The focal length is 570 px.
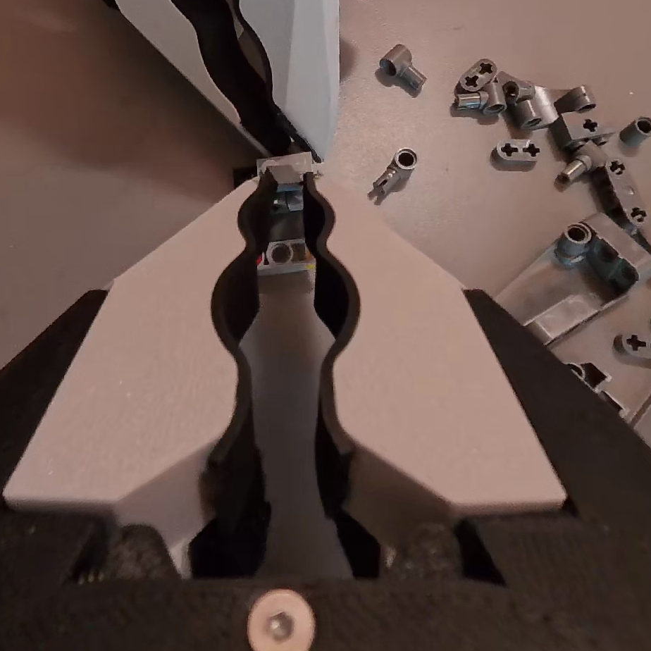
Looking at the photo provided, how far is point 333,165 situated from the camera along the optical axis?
17.4 centimetres

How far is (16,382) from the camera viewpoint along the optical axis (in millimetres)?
77

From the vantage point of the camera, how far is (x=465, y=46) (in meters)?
0.188

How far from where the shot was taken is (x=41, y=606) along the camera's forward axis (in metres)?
0.054

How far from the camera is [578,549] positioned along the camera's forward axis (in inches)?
2.60

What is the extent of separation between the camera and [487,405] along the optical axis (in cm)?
7.9

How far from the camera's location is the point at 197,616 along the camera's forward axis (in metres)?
0.054

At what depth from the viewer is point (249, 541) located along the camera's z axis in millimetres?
154

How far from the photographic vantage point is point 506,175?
181 millimetres
